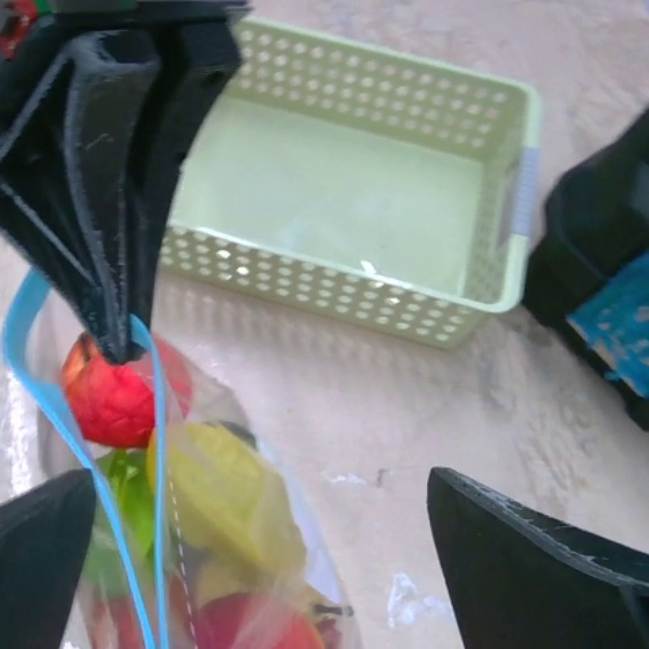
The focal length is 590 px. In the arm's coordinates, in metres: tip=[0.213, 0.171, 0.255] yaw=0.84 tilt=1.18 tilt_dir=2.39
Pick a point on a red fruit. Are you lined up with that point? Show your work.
Red fruit: pixel (106, 388)
Spot straight below the gripper: (242, 557)
Offset right in the picture ~ -0.066 m
Offset up in the picture ~ 0.063 m
Picture right, in the arm's axes = (cos(yaw), sin(yaw)) = (cos(0.84), sin(0.84)) = (0.667, 0.745)
Picture up, in the arm's axes = (-sin(yaw), cos(yaw)) = (-0.745, 0.667)
Move = offset right * picture right + offset up * picture up = -0.066 * (0.667, 0.745) + 0.063 * (-0.745, 0.667) = (-0.091, -0.007) m
Target = tip + move = (0.213, 0.171) + (-0.091, -0.007) = (0.122, 0.164) m
Distance to move = sqrt((-0.091)**2 + (-0.007)**2) = 0.091 m
Lined up (within 0.02 m)? 0.091 >= 0.02, so no
